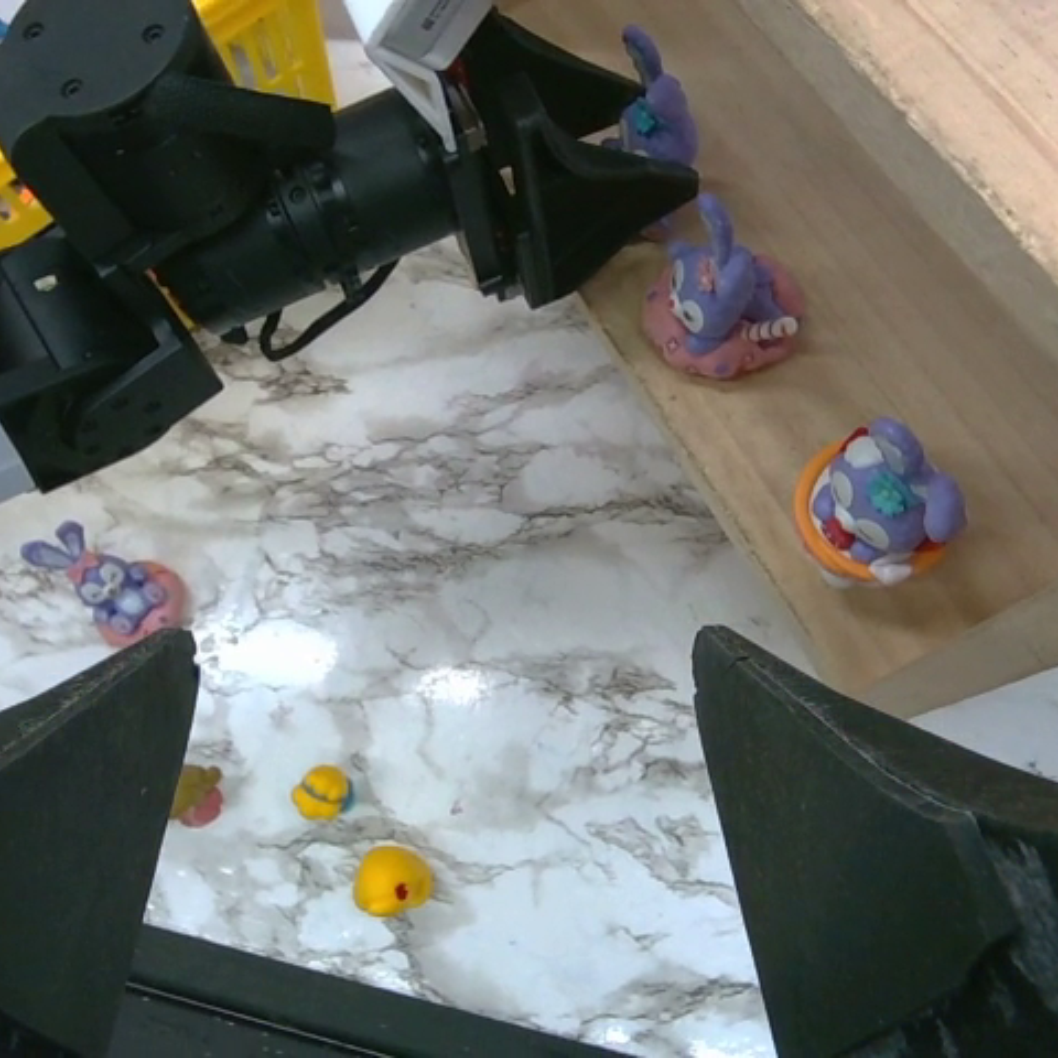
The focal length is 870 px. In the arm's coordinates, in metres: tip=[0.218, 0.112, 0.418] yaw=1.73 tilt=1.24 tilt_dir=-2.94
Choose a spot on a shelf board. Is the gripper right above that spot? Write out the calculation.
Shelf board: pixel (907, 336)
Going straight down, the gripper lands at: (561, 800)
Error right in the picture ≈ 0.165 m
Error up in the picture ≈ 0.169 m
Picture right, in the arm's axes = (cos(yaw), sin(yaw)) = (cos(1.73), sin(1.73)) = (-0.159, 0.987)
Picture up, in the arm's axes = (-sin(yaw), cos(yaw)) = (-0.987, -0.159)
Move = error right × picture right + error up × picture up = 0.165 × (-0.159, 0.987) + 0.169 × (-0.987, -0.159) = (-0.193, 0.136) m
Goal = tip + move = (0.218, 0.112) + (-0.193, 0.136) = (0.025, 0.248) m
Distance to move = √((-0.193)² + 0.136²) = 0.236 m
Lined up (within 0.02 m)? 0.236 ≥ 0.02, so no
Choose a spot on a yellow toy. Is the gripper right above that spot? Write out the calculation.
Yellow toy: pixel (393, 882)
Going straight down, the gripper lands at: (561, 800)
Error right in the picture ≈ -0.092 m
Error up in the picture ≈ -0.045 m
Picture right, in the arm's axes = (cos(yaw), sin(yaw)) = (cos(1.73), sin(1.73)) = (-0.159, 0.987)
Picture up, in the arm's axes = (-sin(yaw), cos(yaw)) = (-0.987, -0.159)
Move = error right × picture right + error up × picture up = -0.092 × (-0.159, 0.987) + (-0.045) × (-0.987, -0.159) = (0.059, -0.084) m
Goal = tip + move = (0.218, 0.112) + (0.059, -0.084) = (0.277, 0.028) m
Distance to move = √(0.059² + (-0.084)²) = 0.103 m
Lined up (within 0.02 m)? 0.103 ≥ 0.02, so no
